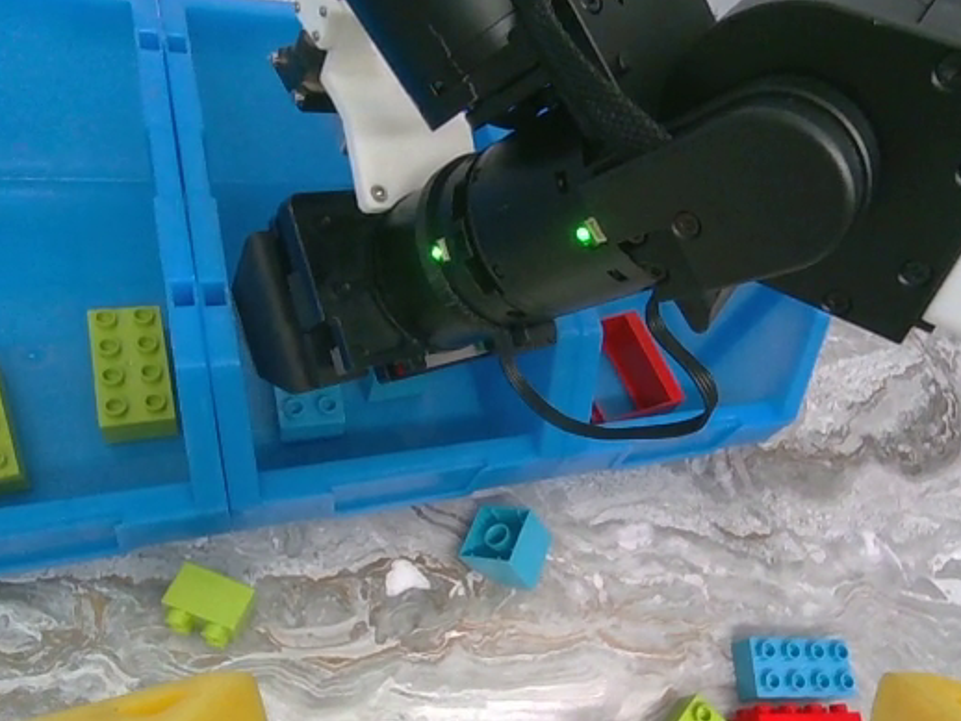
Operator: Find a small green brick and give the pixel.
Robot: column 206, row 599
Operator: Locate a light blue cube with one point.
Robot: column 505, row 543
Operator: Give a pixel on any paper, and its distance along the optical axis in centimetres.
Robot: I don't see the paper anywhere in the frame.
